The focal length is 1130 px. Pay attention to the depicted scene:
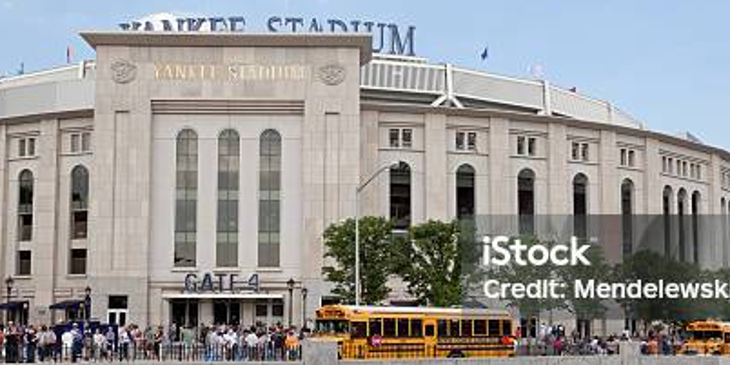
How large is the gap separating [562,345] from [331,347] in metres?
21.2

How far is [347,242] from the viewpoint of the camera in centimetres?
6846

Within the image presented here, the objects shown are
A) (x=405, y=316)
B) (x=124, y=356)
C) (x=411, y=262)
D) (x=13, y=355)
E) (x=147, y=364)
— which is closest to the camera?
(x=147, y=364)

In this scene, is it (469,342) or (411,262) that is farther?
(411,262)

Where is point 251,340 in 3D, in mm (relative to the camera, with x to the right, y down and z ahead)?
(-4315, 6012, 42812)

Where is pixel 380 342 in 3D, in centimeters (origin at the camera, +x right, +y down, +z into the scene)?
(63, 655, 4611)

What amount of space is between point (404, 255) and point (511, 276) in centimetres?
788

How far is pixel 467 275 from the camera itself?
69126mm

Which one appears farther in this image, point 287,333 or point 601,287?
point 601,287

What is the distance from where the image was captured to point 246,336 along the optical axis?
46.8 m

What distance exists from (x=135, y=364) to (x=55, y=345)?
47.2 ft

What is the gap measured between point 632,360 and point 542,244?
35576mm

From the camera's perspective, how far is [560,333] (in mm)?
56932

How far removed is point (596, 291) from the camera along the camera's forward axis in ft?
255

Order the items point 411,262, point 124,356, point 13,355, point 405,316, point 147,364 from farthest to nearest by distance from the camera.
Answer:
point 411,262, point 405,316, point 124,356, point 13,355, point 147,364

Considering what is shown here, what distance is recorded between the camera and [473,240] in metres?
71.7

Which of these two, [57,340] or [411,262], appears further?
[411,262]

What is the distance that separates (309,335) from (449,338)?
6140 mm

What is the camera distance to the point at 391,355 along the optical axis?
46.7 m

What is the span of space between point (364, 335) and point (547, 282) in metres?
28.2

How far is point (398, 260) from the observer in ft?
223

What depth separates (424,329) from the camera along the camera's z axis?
47366 millimetres

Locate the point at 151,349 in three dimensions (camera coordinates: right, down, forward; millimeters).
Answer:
(-7100, 5563, 37456)
